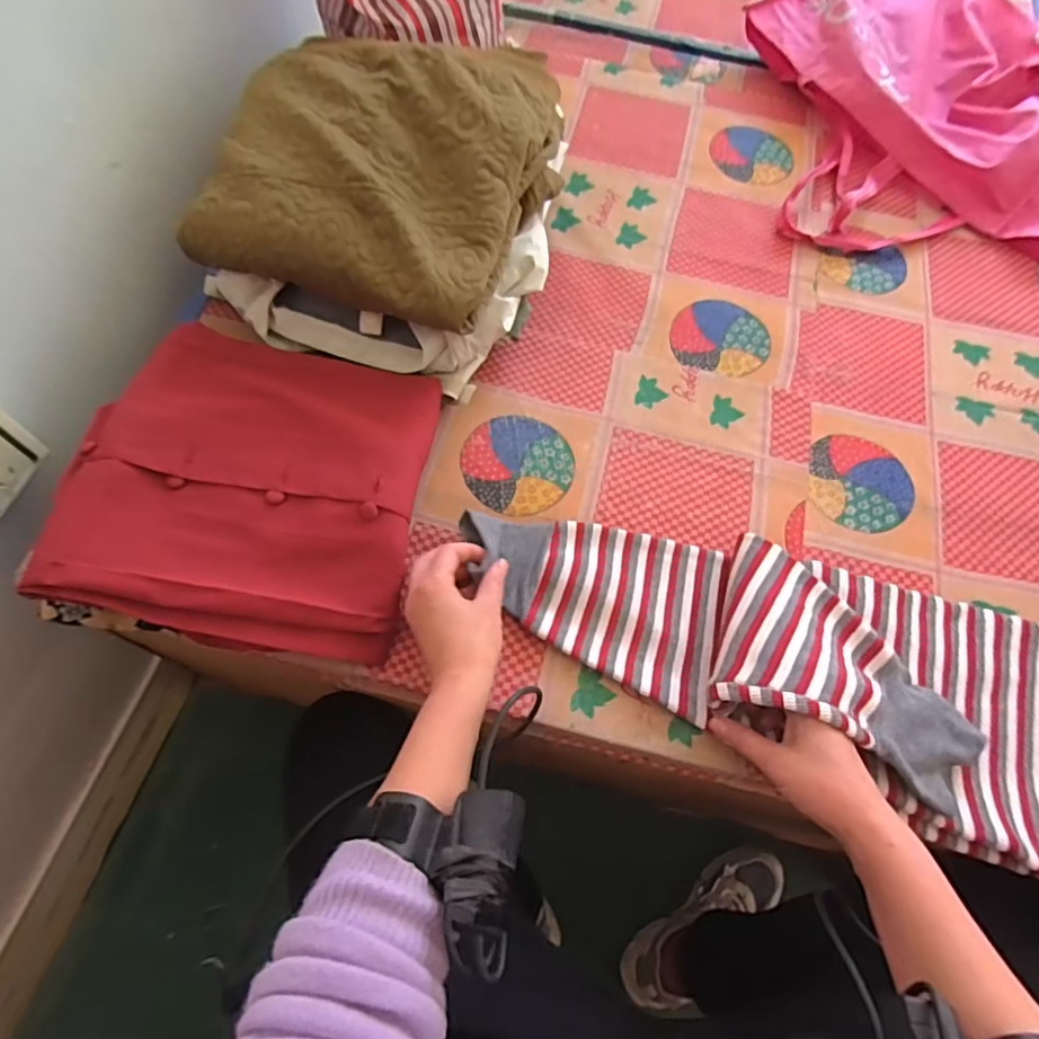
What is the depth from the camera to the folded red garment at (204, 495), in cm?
54.4
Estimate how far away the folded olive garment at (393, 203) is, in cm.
61.0
